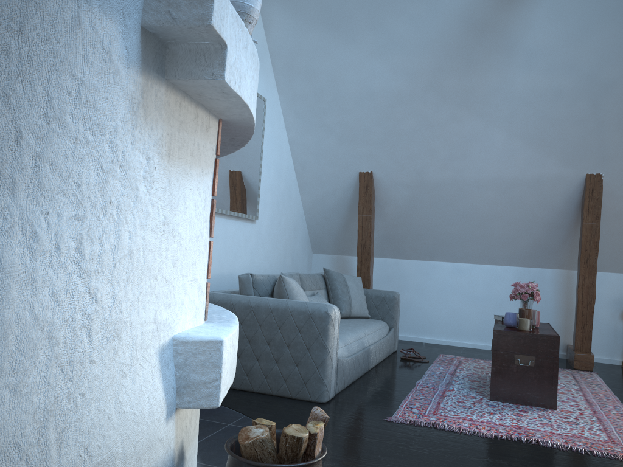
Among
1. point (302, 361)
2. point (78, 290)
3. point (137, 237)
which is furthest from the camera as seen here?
point (302, 361)

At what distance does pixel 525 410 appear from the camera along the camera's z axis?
138 inches

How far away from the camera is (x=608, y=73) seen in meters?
4.53

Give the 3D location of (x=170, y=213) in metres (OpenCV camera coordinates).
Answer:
(-0.40, -0.06, 1.54)

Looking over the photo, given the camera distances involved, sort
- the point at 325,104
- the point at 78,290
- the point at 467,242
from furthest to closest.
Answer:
the point at 467,242, the point at 325,104, the point at 78,290

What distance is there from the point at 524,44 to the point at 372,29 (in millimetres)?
1313

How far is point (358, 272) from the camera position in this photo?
236 inches

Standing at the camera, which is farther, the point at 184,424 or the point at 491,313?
the point at 491,313

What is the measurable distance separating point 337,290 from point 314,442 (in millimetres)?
3544

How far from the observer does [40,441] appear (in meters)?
1.02

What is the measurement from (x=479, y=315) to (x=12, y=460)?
5.72 meters

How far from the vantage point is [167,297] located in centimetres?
155

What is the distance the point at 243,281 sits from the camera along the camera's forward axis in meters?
3.89

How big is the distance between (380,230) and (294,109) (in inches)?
67.7

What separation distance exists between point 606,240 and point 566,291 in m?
0.70

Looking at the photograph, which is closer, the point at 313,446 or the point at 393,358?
the point at 313,446

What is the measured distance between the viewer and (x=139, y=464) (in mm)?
1337

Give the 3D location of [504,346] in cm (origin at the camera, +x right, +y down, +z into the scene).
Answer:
(133, 78, 372)

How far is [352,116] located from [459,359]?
8.65ft

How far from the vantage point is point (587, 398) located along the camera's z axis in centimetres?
397

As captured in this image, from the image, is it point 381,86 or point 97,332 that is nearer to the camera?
point 97,332

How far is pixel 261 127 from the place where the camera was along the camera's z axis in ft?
17.0

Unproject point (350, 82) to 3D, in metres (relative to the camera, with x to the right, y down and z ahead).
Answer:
(0.38, -1.48, 5.27)
